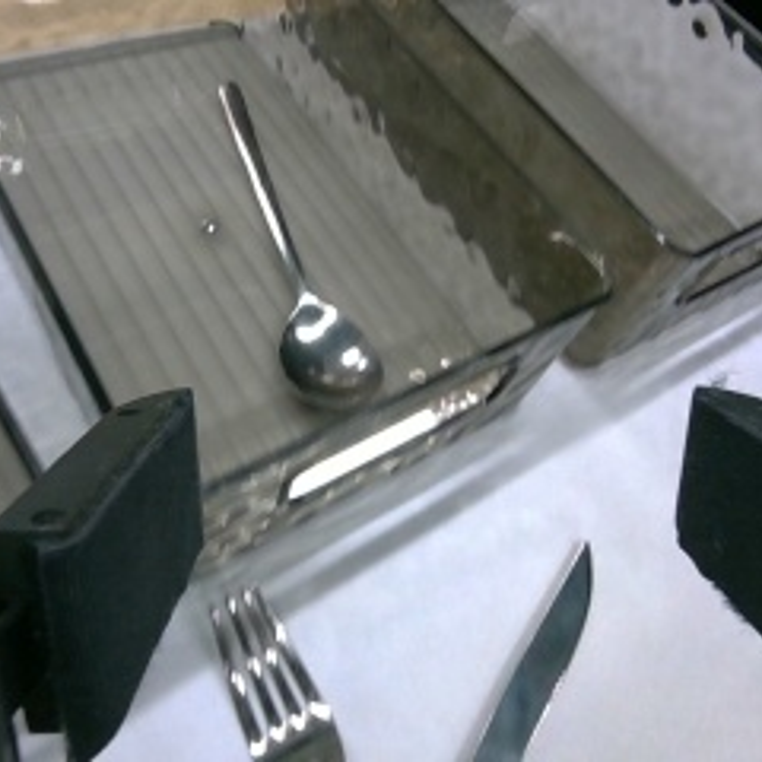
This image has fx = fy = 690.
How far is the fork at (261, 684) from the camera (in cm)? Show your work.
Actual size ≈ 2.2 cm
Edge pixels: (233, 694), (306, 670)
Apparent size = √((306 - 233)² + (694 - 670)²) = 77 px
Depth = focal length · actual size / apparent size = 690 · 2.2 / 77 = 19.7 cm
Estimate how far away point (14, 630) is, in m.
0.06
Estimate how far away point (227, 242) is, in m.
0.29
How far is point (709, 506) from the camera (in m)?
0.09
